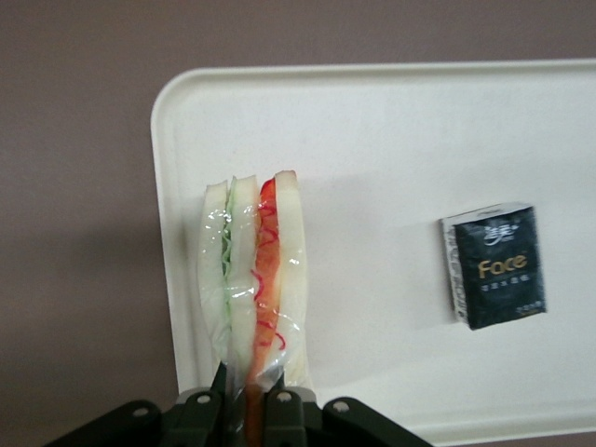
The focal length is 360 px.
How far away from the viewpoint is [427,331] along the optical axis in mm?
262

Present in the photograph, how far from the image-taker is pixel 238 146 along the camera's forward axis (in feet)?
0.768

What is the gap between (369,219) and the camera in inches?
9.76

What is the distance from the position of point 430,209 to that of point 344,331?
0.345 feet

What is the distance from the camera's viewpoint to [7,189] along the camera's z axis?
227mm

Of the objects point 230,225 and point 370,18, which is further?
point 370,18

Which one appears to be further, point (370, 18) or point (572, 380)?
point (572, 380)

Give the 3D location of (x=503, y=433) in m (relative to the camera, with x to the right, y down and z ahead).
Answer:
(0.157, 0.159, 0.278)

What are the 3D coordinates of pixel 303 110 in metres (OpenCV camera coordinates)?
(0.002, -0.077, 0.235)

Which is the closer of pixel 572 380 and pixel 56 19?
pixel 56 19

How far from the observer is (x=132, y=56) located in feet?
0.731

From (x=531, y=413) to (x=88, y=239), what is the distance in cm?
34.8

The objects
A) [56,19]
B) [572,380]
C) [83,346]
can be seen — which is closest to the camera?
[56,19]

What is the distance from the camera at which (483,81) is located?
245 mm

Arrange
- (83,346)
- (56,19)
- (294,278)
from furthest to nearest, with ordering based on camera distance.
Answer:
(83,346)
(56,19)
(294,278)

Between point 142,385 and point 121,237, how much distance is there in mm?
105

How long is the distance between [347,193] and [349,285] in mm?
64

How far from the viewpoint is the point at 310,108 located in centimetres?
23.5

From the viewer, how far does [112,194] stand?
23.3 cm

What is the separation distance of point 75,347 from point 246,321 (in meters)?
0.165

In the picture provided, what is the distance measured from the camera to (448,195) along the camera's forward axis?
251 millimetres

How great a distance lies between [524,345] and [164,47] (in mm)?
327

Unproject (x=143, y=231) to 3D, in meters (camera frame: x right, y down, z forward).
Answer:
(-0.103, 0.002, 0.237)
